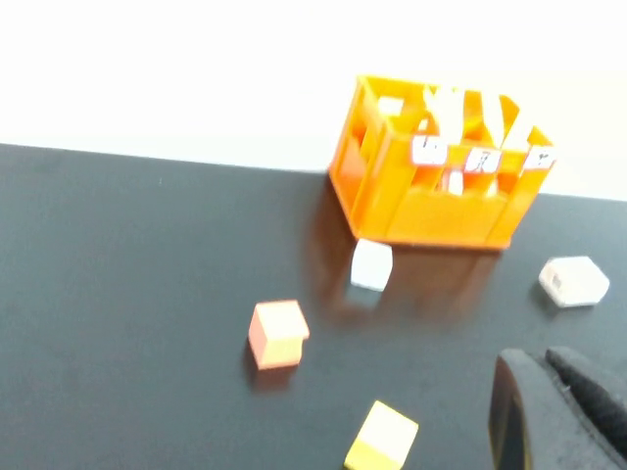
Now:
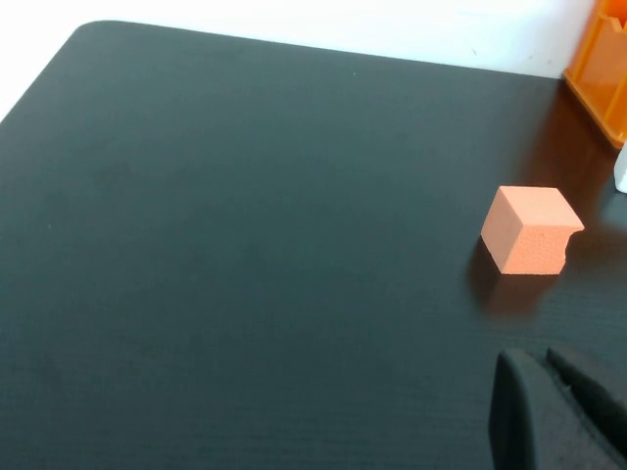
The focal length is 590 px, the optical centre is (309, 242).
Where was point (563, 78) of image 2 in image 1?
[328, 173]
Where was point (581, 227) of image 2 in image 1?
[307, 335]
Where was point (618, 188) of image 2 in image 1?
[351, 283]
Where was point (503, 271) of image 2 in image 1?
[260, 368]
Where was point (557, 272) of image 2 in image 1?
[297, 363]
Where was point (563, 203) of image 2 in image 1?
[298, 315]
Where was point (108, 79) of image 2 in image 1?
out of view
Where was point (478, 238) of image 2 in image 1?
[247, 337]
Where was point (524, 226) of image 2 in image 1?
[268, 341]
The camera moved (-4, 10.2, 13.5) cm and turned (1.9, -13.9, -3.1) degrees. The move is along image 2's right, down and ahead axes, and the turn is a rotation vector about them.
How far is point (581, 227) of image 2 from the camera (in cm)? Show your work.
Same point in image 1: (307, 335)
Lens distortion: small
Corrected for the turn = (307, 335) rotated by (-1.9, 13.9, 3.1) degrees = (447, 362)
Parallax in y = 362 − 227 = 135 px
Pixels from centre = 362 − 242 = 120 px
Depth = (focal length × move down − pixels from centre × move ahead) ÷ parallax = (590 × 10.2 − 120 × 13.5) ÷ 135 = (6018 − 1620) ÷ 135 = 4398 ÷ 135 = 32.6 cm
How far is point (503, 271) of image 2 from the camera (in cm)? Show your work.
Same point in image 1: (260, 368)
Lens distortion: small
Corrected for the turn = (260, 368) rotated by (-1.9, 13.9, 3.1) degrees = (397, 391)
Parallax in y = 391 − 271 = 120 px
Pixels from centre = 391 − 242 = 149 px
Depth = (focal length × move down − pixels from centre × move ahead) ÷ parallax = (590 × 10.2 − 149 × 13.5) ÷ 120 = (6018 − 2011.5) ÷ 120 = 4006.5 ÷ 120 = 33.4 cm
